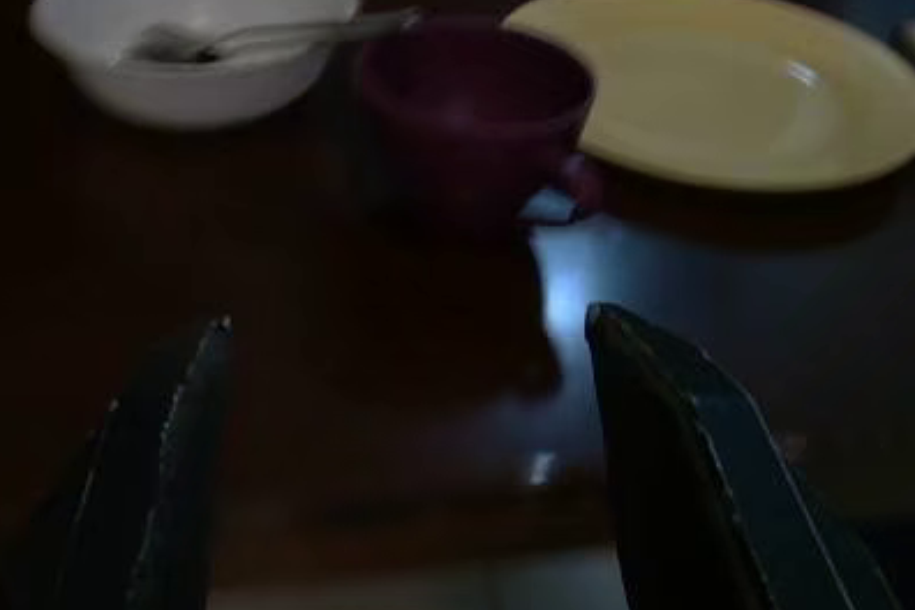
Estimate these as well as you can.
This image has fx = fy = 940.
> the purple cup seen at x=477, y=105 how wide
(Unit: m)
approximately 0.076 m
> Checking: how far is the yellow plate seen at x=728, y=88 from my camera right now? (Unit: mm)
approximately 470 mm
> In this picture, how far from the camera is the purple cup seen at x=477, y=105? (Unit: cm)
approximately 40.2 cm
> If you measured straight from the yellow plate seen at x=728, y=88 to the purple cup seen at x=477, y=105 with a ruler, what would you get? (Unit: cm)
approximately 15.4 cm
